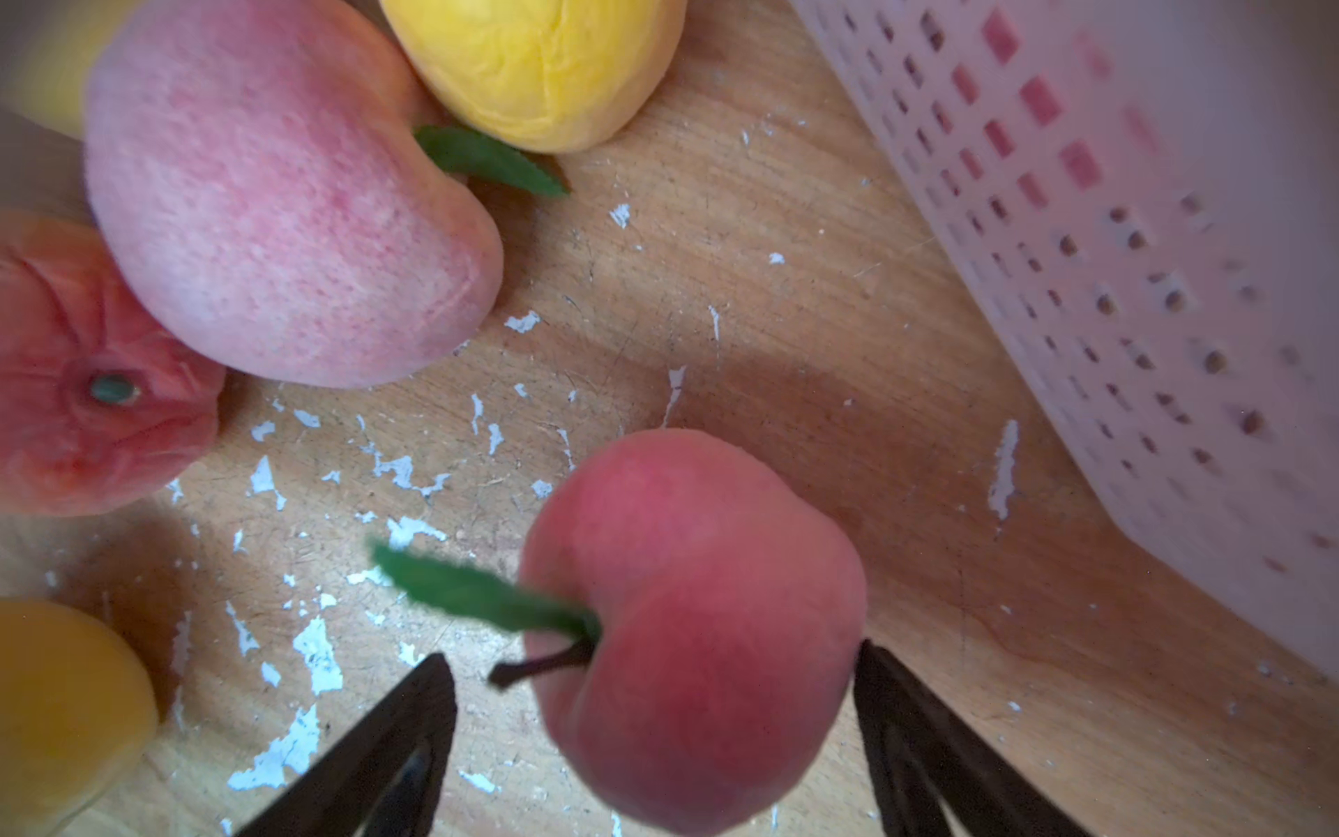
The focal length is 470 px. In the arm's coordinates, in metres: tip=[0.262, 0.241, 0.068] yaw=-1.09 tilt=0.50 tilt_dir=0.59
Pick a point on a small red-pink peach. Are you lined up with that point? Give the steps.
Small red-pink peach: at (694, 625)
Where the gripper would land: (658, 677)
Offset right in the image ≈ 0.007 m
Offset up in the image ≈ 0.017 m
Image right, in the arm's axes = (cos(yaw), sin(yaw)) = (cos(-1.09), sin(-1.09)) = (0.462, -0.887)
Image up, in the arm's axes = (-sin(yaw), cos(yaw)) = (0.887, 0.462)
Move = offset right × image right + offset up × image up = 0.007 × (0.462, -0.887) + 0.017 × (0.887, 0.462) = (0.018, 0.002) m
Target = tip + move = (0.262, 0.241) + (0.018, 0.002) = (0.280, 0.243) m
Distance to move = √(0.018² + 0.002²) = 0.018 m
Lined up (within 0.02 m)? 0.018 < 0.02, so yes
